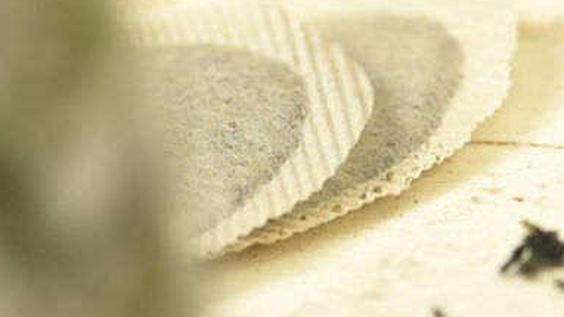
(1) Estimate depth: the round flat tea bag near 411,93. [millimetres] Roughly is fine.
Solution: 338
